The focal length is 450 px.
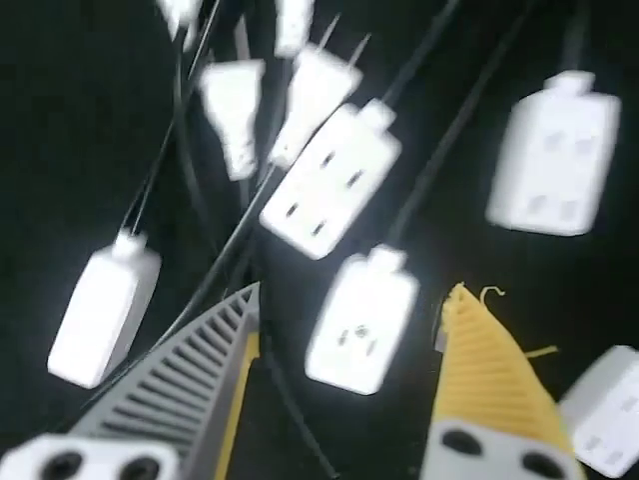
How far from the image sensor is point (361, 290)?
0.553ft

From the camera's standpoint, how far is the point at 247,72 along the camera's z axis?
161 millimetres

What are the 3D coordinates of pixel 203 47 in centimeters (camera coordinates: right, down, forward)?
(-3.7, -6.6, 16.1)

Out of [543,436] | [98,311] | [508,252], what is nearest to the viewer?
[543,436]

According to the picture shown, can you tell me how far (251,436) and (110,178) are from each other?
121mm

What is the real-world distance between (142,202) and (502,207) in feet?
0.443

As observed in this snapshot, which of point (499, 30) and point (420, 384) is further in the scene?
point (420, 384)

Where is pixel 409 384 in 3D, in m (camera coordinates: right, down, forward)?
(0.043, 0.062, 0.191)

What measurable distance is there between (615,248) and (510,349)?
0.110m

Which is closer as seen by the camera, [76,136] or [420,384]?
[76,136]

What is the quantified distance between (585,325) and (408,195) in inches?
3.57

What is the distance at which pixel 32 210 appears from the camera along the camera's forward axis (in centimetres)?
17.4

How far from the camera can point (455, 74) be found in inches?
6.48

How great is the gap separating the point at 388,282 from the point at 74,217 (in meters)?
0.122

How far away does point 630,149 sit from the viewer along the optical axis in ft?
0.558

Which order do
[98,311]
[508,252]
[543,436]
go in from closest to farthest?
[543,436] < [98,311] < [508,252]

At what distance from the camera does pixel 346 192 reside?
164mm

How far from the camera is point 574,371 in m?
0.189

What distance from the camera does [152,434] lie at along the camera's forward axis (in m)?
0.079

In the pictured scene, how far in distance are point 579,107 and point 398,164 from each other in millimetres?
61

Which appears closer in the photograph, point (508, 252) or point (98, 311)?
point (98, 311)

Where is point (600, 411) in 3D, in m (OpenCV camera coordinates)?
(0.115, 0.069, 0.179)

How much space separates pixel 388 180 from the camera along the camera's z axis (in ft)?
0.566
